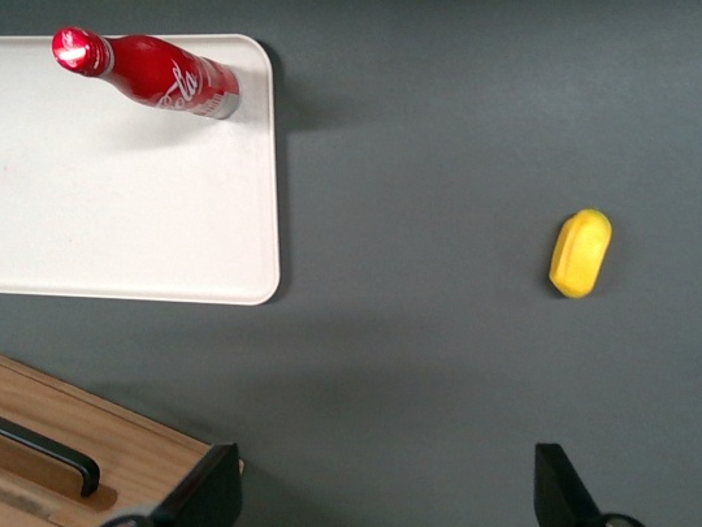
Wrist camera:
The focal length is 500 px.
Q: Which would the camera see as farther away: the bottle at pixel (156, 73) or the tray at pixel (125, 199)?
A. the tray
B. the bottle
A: A
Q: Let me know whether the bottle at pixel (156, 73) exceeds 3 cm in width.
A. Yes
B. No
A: A
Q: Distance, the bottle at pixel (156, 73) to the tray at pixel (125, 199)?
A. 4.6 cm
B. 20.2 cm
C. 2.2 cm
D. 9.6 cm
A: B
